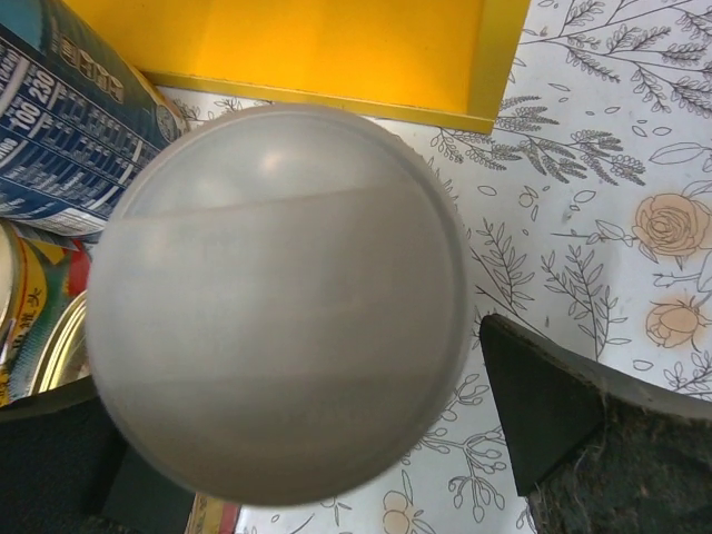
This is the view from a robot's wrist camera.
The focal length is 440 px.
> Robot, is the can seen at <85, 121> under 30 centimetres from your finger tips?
yes
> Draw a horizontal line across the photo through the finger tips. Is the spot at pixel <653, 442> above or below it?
below
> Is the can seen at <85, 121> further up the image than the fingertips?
yes
